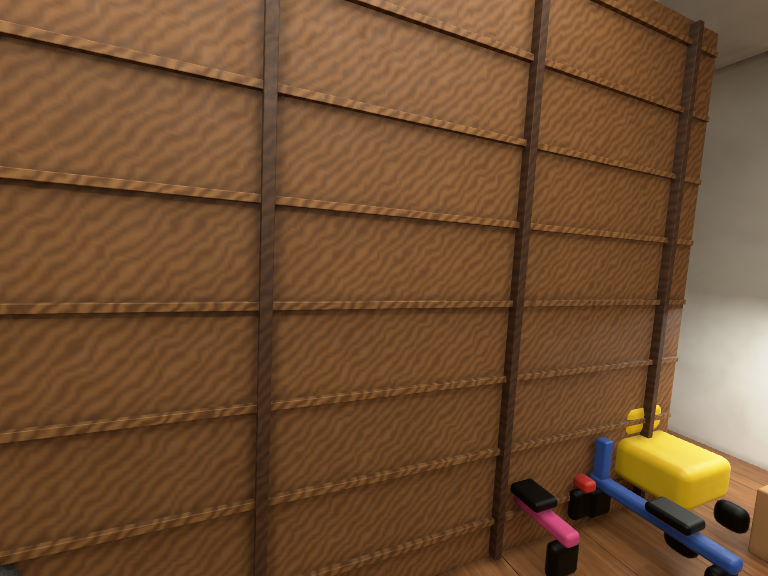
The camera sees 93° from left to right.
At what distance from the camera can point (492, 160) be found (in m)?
1.485

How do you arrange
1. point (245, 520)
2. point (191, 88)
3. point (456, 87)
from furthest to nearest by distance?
1. point (456, 87)
2. point (245, 520)
3. point (191, 88)

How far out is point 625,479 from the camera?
1992 millimetres

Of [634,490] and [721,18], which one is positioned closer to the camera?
[634,490]

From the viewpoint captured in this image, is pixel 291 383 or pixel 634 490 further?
pixel 634 490

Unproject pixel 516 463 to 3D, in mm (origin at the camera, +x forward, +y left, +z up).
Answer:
(1724, -629, -833)

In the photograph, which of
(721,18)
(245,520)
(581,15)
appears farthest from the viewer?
(721,18)

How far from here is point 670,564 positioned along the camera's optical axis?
1731mm

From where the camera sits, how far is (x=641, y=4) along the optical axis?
5.674ft

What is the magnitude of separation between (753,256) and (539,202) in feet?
7.569

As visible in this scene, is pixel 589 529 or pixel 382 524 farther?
pixel 589 529

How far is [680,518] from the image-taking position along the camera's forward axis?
1542 millimetres

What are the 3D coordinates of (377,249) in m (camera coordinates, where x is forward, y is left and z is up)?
(1.326, 0.024, 0.141)

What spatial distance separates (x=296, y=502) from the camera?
4.282 ft

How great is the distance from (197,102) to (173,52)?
0.136m

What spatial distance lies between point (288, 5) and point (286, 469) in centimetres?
152.0

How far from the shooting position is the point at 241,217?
113.3 centimetres

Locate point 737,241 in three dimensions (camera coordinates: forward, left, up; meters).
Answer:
(2.764, -2.691, 0.354)

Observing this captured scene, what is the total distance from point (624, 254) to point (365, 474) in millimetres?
1656

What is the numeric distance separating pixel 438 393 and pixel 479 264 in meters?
0.562

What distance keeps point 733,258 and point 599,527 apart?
2.303 meters

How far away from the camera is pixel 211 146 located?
1.080 m

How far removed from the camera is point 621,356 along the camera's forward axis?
1952 mm
